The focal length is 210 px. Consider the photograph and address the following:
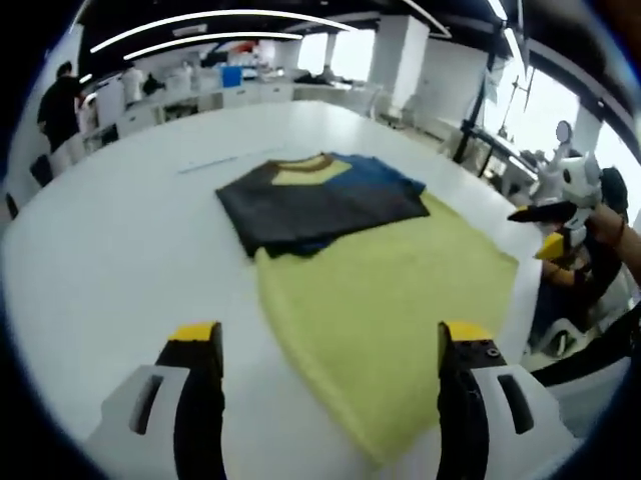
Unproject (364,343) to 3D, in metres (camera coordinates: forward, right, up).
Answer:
(0.165, 0.030, -0.092)

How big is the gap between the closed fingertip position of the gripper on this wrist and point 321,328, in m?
0.054

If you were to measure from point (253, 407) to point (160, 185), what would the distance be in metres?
0.375

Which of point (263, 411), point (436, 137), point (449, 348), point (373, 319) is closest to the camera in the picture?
point (449, 348)

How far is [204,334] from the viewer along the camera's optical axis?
0.084 meters

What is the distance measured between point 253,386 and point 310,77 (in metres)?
2.953

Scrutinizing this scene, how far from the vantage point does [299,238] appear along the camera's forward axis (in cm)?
23.3

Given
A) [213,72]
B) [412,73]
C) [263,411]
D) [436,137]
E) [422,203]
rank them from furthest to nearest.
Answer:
[436,137] > [412,73] > [213,72] > [422,203] > [263,411]

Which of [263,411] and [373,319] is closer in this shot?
[263,411]

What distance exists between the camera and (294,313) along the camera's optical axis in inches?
6.95

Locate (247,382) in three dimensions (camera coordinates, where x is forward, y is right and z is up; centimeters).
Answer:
(12.6, -6.2, -11.1)

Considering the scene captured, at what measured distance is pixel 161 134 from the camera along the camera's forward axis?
49.6 centimetres

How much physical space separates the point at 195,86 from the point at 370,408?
2544 millimetres

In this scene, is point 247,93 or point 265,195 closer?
point 265,195

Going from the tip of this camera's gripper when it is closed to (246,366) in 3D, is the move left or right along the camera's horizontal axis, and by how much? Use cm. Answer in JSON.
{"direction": "left", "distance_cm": 6.2}

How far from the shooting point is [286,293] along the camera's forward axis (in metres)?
0.190

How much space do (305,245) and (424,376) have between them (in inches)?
7.08

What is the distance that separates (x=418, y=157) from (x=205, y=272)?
573mm

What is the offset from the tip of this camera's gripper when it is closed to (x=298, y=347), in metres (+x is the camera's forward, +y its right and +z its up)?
(0.030, -0.022, -0.039)

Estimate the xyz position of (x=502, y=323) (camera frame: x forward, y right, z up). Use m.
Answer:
(0.184, 0.217, -0.109)

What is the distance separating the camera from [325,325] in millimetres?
173

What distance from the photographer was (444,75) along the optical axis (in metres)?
3.031

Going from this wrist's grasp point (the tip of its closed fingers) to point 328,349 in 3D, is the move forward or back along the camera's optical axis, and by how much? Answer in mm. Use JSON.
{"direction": "forward", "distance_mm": 33}

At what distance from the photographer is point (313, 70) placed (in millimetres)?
4571

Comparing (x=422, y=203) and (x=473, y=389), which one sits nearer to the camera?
(x=473, y=389)

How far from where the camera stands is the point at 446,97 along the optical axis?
10.738 feet

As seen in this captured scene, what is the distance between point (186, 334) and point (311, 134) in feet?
1.829
